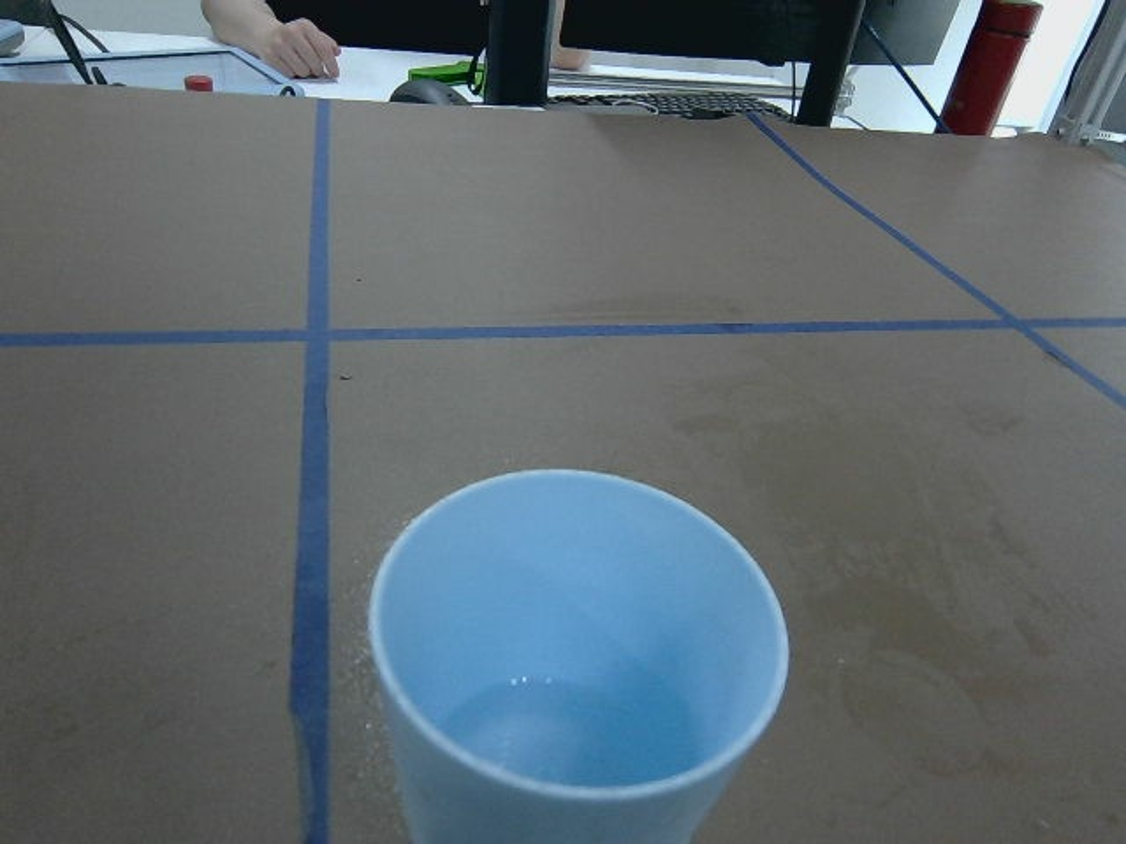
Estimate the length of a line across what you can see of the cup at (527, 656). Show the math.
Actual size ~ 7.8 cm
Edges: (373, 656), (787, 656)
Size in pixels = 787 - 373 = 414 px
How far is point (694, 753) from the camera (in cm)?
18.6
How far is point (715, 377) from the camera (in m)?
0.392
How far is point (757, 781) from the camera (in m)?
0.220
